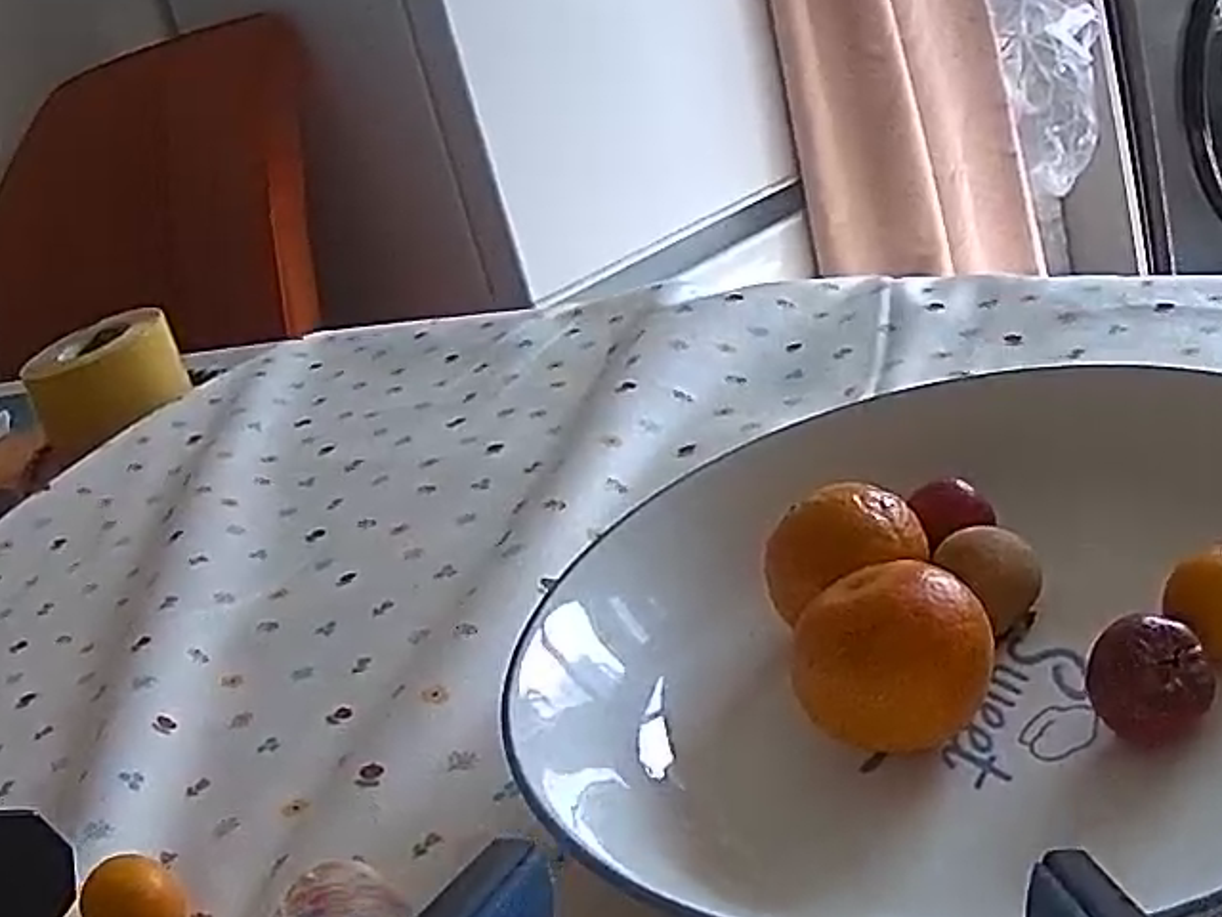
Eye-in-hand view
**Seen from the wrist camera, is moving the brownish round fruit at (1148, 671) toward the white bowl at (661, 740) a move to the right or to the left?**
left

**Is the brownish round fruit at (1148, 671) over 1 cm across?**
yes

